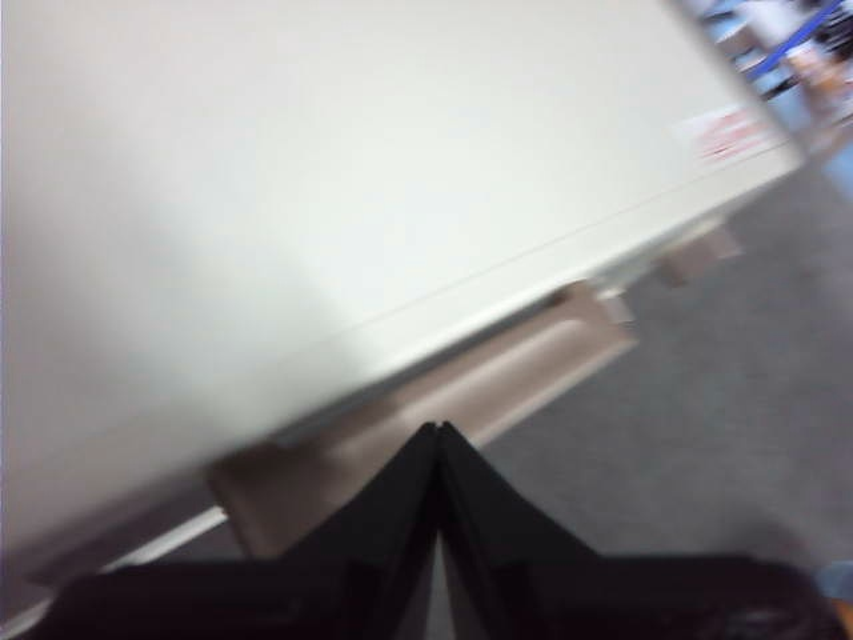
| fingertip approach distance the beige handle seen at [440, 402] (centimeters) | 4.6 |
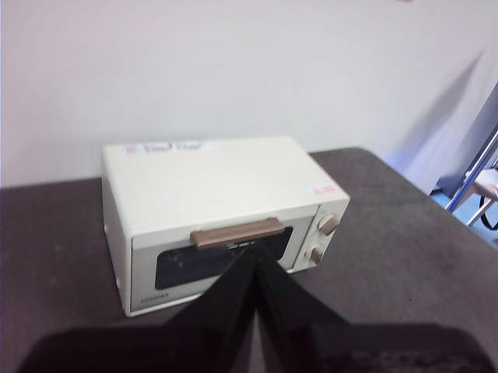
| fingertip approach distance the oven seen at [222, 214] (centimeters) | 33.9 |
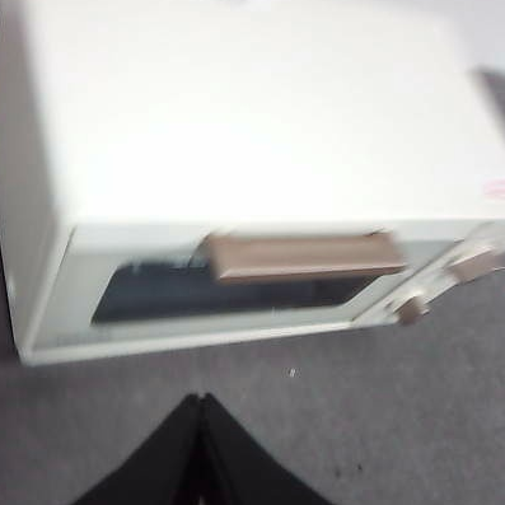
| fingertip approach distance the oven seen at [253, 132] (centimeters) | 25.1 |
